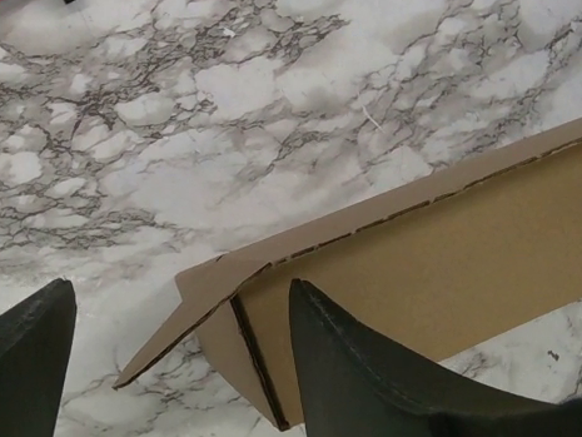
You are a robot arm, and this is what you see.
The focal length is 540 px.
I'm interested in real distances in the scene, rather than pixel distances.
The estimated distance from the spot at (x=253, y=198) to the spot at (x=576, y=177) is 20.5 centimeters.
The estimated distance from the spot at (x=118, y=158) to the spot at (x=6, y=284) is 10.9 centimeters.
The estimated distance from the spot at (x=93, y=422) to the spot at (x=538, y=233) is 27.0 centimeters.
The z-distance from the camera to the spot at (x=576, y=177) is 21.7 centimeters.
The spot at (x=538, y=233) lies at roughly 21.1 centimeters from the camera.
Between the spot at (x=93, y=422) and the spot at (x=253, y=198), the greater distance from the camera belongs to the spot at (x=253, y=198).
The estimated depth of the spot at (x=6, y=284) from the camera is 32.1 centimeters.
